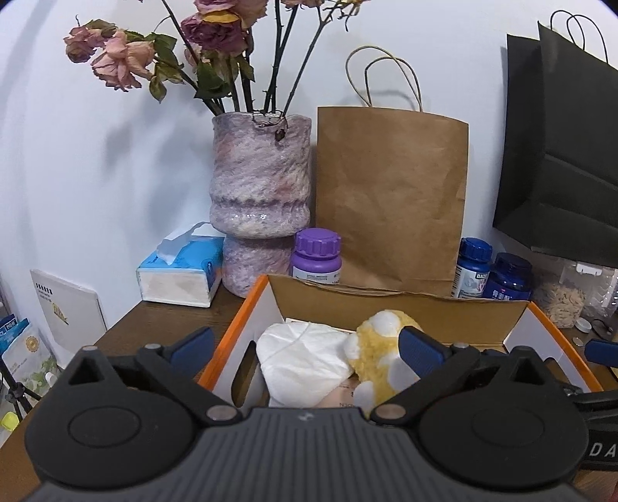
### Is the separation between the wooden counter at pixel 174,320 and the camera under 0.75m? Return a boolean.
True

### Of the plush toy at pixel 377,347 and the open cardboard box at pixel 402,299, which is a longer way from the camera?
The open cardboard box

### How far are the plush toy at pixel 377,347 and the brown paper bag at pixel 390,193 from each other?
~0.220m

### Nearer to camera: the surface at 386,269, or the surface at 248,73?
The surface at 248,73

